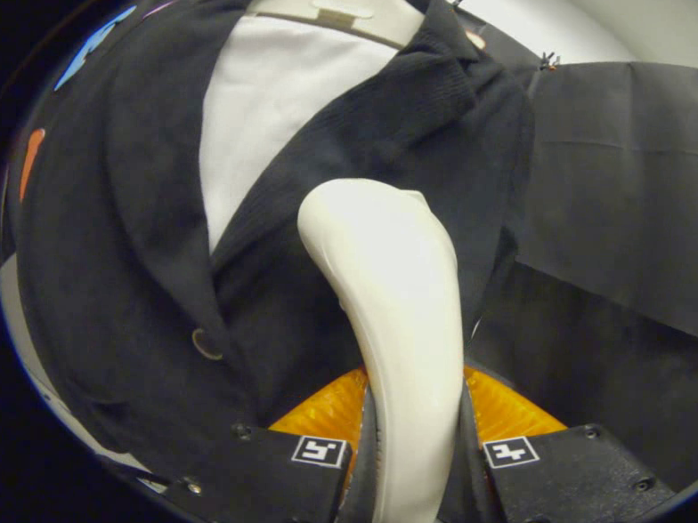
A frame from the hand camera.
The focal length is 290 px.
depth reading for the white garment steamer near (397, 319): 104 mm.
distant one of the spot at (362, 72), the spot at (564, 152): The spot at (564, 152).
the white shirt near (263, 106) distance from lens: 130 mm.
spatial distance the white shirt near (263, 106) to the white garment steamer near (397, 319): 141 mm.
